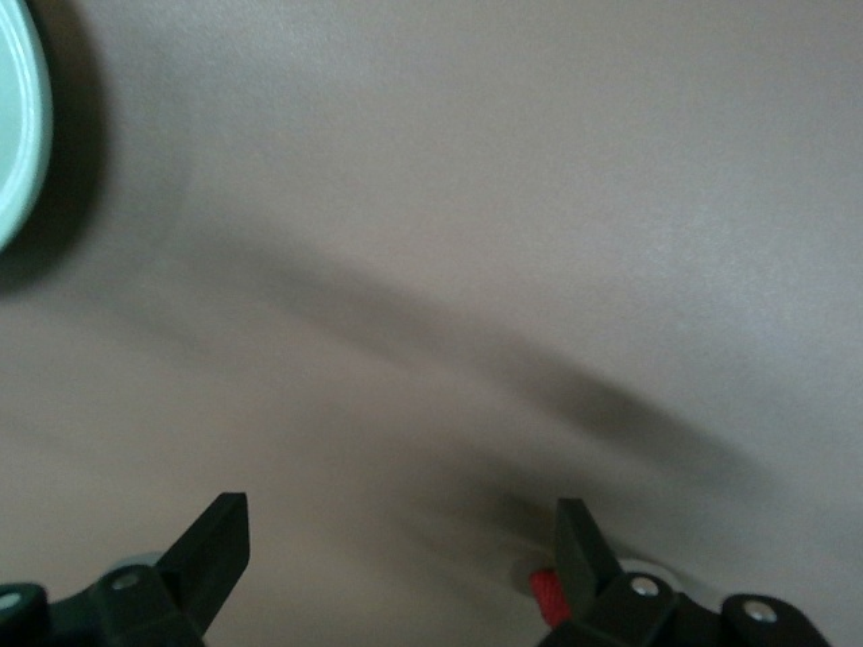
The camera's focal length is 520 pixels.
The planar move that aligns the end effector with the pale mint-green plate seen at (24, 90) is 162 mm left and 157 mm up.
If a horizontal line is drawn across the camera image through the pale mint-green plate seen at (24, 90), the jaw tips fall below it.
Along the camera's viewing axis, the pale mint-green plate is 218 mm out.
